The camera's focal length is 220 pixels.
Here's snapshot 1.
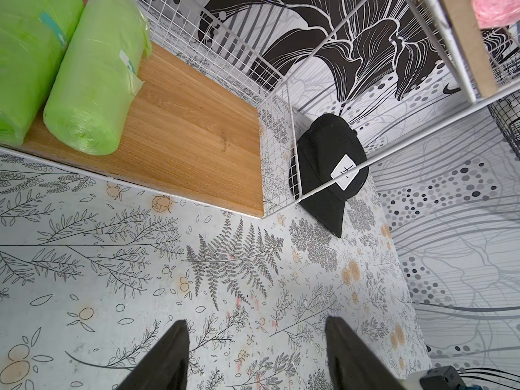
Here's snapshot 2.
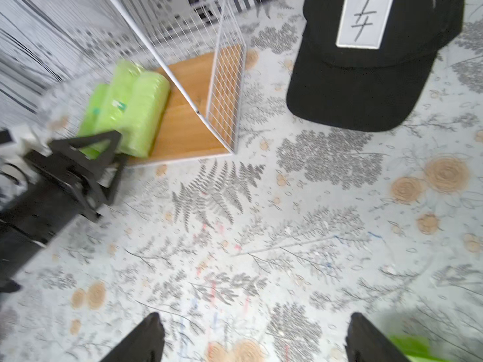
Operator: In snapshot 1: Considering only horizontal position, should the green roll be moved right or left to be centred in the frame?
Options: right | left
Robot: right
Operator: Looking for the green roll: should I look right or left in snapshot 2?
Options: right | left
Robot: left
